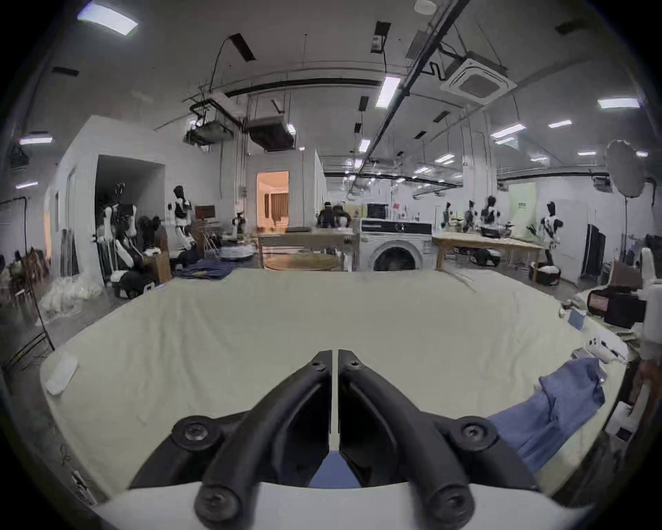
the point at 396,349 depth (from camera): 0.42 m
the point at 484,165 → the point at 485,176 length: 0.39 m
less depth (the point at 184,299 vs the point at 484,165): the point at 184,299
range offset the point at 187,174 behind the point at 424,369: 3.57 m
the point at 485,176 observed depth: 4.81 m
